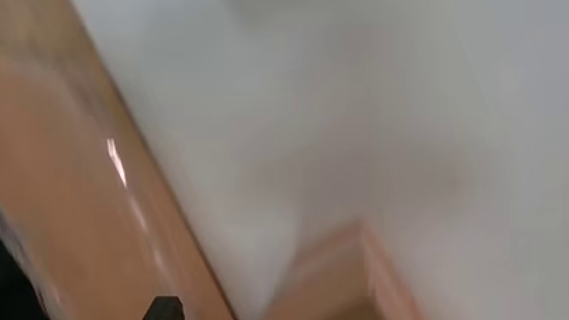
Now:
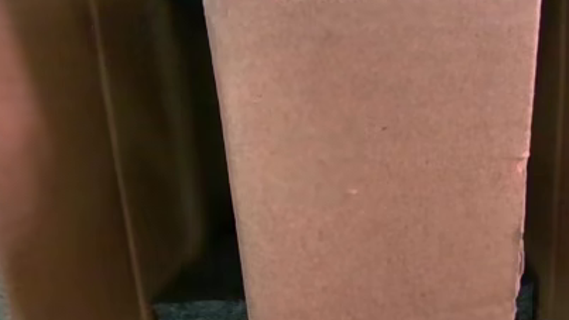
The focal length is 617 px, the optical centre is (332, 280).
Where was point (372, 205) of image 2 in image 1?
moved
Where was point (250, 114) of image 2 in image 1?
moved
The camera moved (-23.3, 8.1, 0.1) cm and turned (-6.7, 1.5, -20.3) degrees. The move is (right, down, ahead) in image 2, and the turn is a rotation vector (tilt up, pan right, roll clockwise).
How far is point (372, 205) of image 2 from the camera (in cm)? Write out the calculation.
In image 1: it moved, so can't triangulate
Depth by eye ≈ 11.5 cm
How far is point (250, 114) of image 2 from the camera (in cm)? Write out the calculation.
In image 1: it moved, so can't triangulate
Depth by eye ≈ 10.8 cm
